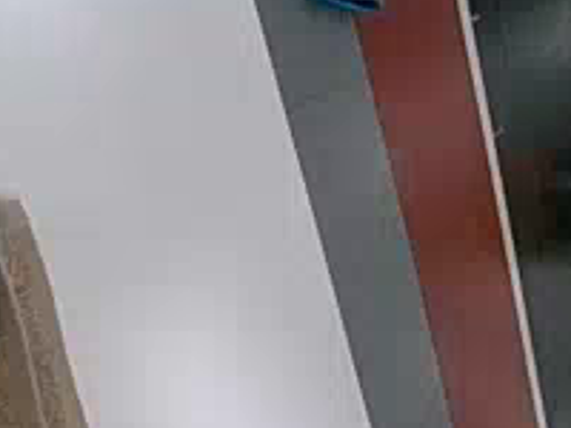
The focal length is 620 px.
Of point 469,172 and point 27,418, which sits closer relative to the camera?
point 27,418

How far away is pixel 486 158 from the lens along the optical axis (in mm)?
2949

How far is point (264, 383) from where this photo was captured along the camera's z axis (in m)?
0.381

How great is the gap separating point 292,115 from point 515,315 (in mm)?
1884

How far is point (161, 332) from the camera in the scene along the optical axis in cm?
31.8

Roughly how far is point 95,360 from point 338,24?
1.894m

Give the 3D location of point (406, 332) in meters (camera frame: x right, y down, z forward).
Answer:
(0.428, 0.430, 2.277)

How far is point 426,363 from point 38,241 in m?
2.288

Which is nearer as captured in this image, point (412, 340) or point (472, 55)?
point (412, 340)

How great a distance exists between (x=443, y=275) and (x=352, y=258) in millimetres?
667

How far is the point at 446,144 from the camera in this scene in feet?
8.650

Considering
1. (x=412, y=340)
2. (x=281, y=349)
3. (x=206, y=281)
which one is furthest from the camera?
(x=412, y=340)

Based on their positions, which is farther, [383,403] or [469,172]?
[469,172]

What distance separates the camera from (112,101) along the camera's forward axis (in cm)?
30.5

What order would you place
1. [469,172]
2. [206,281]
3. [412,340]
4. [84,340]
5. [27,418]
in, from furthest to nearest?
[469,172], [412,340], [206,281], [84,340], [27,418]

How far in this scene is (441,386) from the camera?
2.465 m

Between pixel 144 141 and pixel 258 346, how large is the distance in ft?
0.476

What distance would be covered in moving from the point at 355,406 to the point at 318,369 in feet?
0.194

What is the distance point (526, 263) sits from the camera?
3.289m

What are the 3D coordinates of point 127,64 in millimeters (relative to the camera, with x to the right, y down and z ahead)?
(-82, -77, 314)

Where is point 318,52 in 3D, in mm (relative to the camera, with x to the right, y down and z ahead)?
(91, -486, 1942)

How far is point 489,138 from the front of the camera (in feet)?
9.793

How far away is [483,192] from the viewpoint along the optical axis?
2911mm
